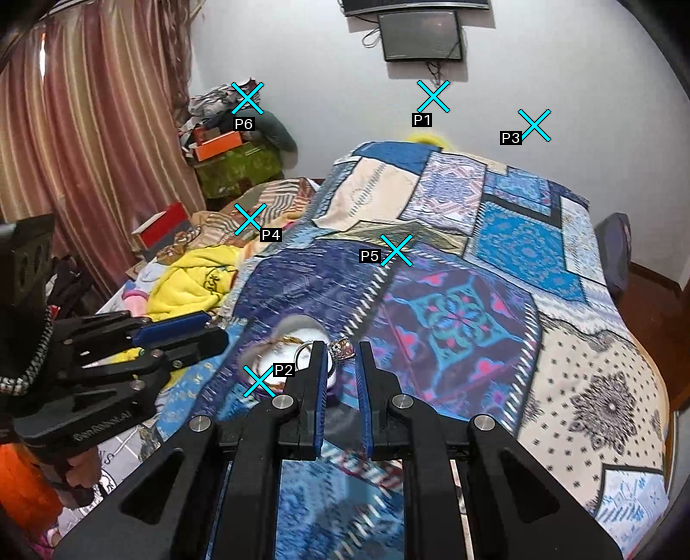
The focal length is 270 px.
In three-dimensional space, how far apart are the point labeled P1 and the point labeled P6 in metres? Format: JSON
{"value_m": 1.119}

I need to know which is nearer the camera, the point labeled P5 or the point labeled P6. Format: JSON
{"value": "point labeled P5"}

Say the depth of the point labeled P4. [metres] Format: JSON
{"value_m": 1.006}

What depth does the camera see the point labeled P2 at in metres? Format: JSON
{"value_m": 0.239}

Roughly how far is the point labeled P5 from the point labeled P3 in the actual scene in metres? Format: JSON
{"value_m": 1.254}

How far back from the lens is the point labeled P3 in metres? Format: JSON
{"value_m": 0.855}

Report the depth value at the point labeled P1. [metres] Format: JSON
{"value_m": 1.038}

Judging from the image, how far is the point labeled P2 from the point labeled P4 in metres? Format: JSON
{"value_m": 0.885}

